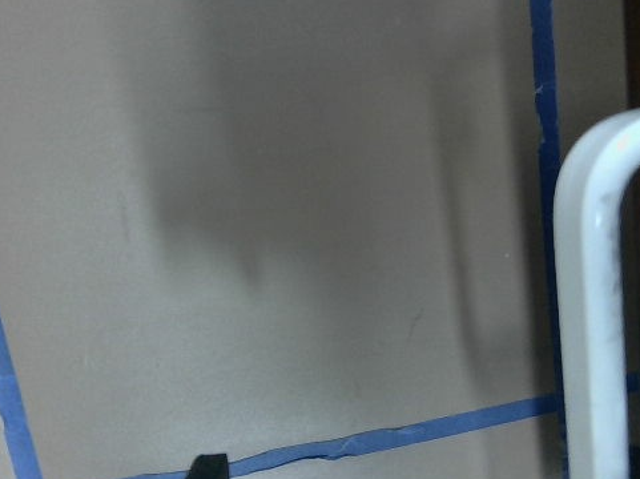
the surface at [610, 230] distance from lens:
14.2 cm.
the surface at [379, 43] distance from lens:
25.2 cm.
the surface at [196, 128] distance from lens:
25.0 cm.
